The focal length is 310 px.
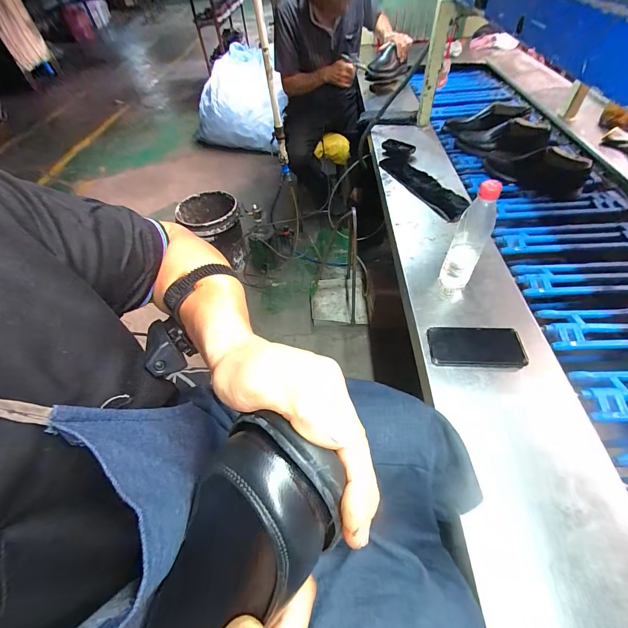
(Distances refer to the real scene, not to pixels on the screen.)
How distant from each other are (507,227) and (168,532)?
41.08 inches

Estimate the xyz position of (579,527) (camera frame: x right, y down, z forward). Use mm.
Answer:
(353, 283, 412)

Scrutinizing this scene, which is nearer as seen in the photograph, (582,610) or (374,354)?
(582,610)

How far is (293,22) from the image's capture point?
159.7 centimetres

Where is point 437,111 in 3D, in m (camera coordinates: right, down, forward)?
(0.588, -0.964, 1.477)

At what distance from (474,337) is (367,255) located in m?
1.503

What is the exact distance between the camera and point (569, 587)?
378 mm

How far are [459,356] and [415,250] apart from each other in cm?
31.3

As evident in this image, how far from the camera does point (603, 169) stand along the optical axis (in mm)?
1033

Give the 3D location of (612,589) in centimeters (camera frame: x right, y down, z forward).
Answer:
(36.0, 33.3, 37.4)

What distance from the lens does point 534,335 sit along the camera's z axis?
578mm

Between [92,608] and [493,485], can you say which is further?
[493,485]

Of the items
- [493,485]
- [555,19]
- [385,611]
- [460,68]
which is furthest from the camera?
[460,68]

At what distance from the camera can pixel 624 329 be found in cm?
65.1

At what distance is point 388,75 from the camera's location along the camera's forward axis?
160.2 centimetres

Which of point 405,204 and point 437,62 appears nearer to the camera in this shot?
point 405,204

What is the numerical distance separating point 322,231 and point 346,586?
2.021 m

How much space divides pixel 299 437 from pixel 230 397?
4.9 cm

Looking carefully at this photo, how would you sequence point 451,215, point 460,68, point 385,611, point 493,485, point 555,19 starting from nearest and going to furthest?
point 385,611 < point 493,485 < point 555,19 < point 451,215 < point 460,68

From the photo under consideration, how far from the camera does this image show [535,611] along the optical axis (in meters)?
0.373

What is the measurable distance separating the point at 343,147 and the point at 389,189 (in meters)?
0.998

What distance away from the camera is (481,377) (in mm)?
554

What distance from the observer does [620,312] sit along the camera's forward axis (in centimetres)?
68.0
